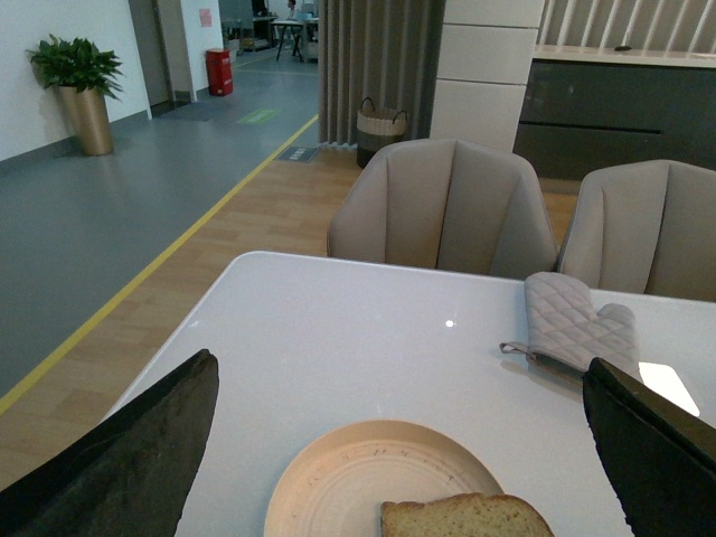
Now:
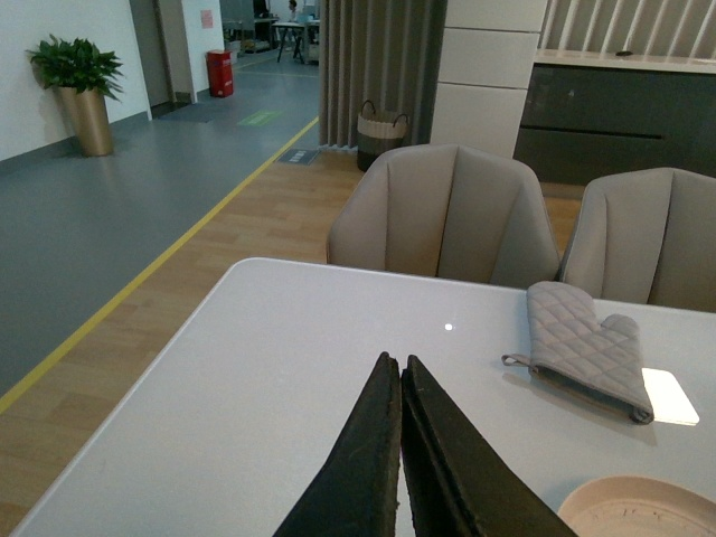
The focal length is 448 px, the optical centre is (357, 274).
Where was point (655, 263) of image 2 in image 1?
[651, 254]
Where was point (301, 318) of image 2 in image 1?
[302, 309]
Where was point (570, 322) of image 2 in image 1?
[567, 311]
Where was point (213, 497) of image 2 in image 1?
[218, 480]
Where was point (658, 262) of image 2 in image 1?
[655, 253]
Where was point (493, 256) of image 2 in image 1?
[492, 249]
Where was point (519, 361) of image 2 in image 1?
[517, 349]
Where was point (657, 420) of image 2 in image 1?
hidden
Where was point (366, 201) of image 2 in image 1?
[366, 195]
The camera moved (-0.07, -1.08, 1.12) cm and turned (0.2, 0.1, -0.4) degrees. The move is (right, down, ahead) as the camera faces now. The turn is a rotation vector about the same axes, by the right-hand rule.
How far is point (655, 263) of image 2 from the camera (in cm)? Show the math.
Same point in image 1: (651, 254)
Lens distortion: small
With the camera's turn undone = (651, 254) rotated by (-0.2, -0.1, 0.4) degrees = (650, 258)
Shift in x = 650 - 655 = -5 px, too small to triangulate
Depth ≈ 87.6 cm
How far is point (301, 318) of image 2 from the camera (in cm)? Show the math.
Same point in image 1: (302, 309)
Lens distortion: small
With the camera's turn undone = (302, 309) rotated by (-0.2, -0.1, 0.4) degrees = (301, 310)
Shift in y = 310 - 318 = -8 px, too small to triangulate
Depth ≈ 69.7 cm
